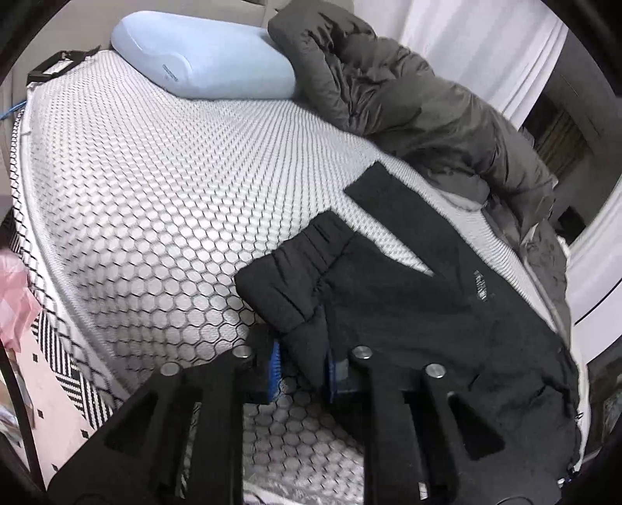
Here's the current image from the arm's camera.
which is nearer, the surface at (132, 289) or the surface at (352, 319)
(A) the surface at (132, 289)
(B) the surface at (352, 319)
(A) the surface at (132, 289)
What depth does the camera see the surface at (433, 195) at?
(A) 0.515 m
(B) 0.279 m
(C) 1.759 m
(D) 0.952 m
(A) 0.515 m
Depth-wise, the surface at (108, 326) or the surface at (502, 175): which comes first?
(A) the surface at (502, 175)
(B) the surface at (108, 326)
(B) the surface at (108, 326)
Is the surface at (376, 263) in excess of 0.3 m from the lens?
(A) No
(B) Yes
(A) No
distance camera the surface at (208, 250)
(A) 0.048 m
(B) 0.319 m
(C) 0.170 m
(D) 0.090 m
(C) 0.170 m
How far from the surface at (502, 175) is the surface at (352, 319)?
(A) 0.747 m
(B) 0.371 m
(A) 0.747 m
